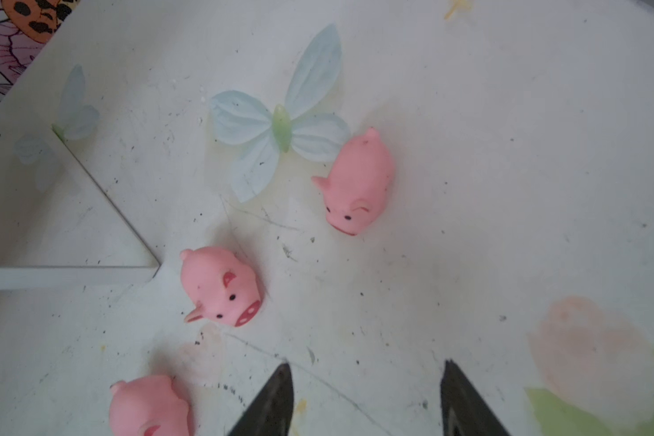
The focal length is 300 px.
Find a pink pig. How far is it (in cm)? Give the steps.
Pixel: (355, 185)
Edges: (326, 216), (389, 152)
Size in the image = sqrt((389 - 326)^2 + (216 - 152)^2) = 90 px
True size: about 4.2 cm
Distance = focal length * true size / size in the image = 300 * 4.2 / 90 = 14.0 cm
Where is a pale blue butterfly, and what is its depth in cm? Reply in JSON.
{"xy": [317, 135], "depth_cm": 18.1}
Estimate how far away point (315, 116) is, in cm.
18.4
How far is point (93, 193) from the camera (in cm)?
24.0
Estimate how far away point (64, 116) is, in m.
0.275
